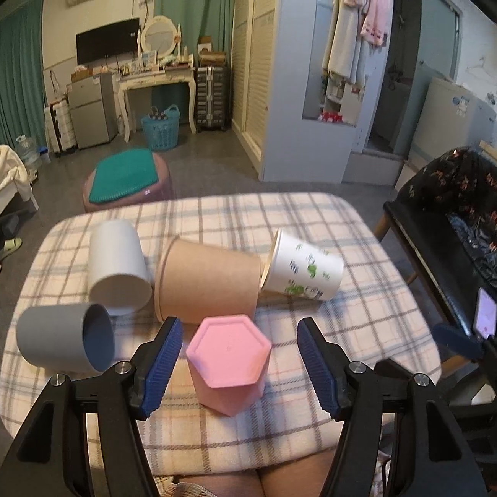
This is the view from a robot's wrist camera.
**Question:** So that the arms' paths don't cross, which object should the right-hand arm in the image handle, the white cup at (118, 267) or the brown paper cup at (206, 283)?
**Answer:** the brown paper cup

**Question:** If a scanner read the photo column by column starting from the right, which would it reach first: the pink hexagonal cup at (229, 357) or the leaf-printed paper cup at (305, 271)?
**Answer:** the leaf-printed paper cup

**Question:** Trimming the image upward from its lower edge, which of the leaf-printed paper cup at (305, 271) or the pink hexagonal cup at (229, 357) is the last to be trimmed off?
**Answer:** the leaf-printed paper cup

**Question:** If a depth map placed the brown paper cup at (206, 283) at the distance where the pink hexagonal cup at (229, 357) really is, would the mapped distance for the brown paper cup at (206, 283) be too high or too low?
**Answer:** too low

**Question:** If I tell someone standing where the camera is to look right of the leaf-printed paper cup at (305, 271) to find the brown paper cup at (206, 283), is that correct advice?
**Answer:** no

